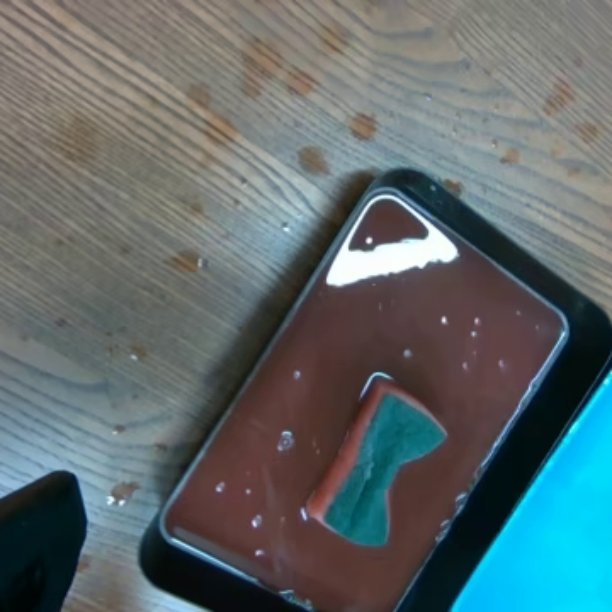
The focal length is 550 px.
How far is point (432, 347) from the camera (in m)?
0.357
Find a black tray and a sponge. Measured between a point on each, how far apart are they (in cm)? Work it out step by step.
Black tray: pixel (192, 578), depth ≈ 32.4 cm
Sponge: pixel (396, 432), depth ≈ 34.7 cm
Gap across the image ≈ 14.7 cm
Depth gap = 34.7 − 32.4 = 2.3 cm
Straight-line distance = √(gap across the image² + depth gap²) = √(14.7² + 2.3²) = 14.9 cm
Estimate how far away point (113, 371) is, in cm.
31.6
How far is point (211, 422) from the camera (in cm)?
33.3
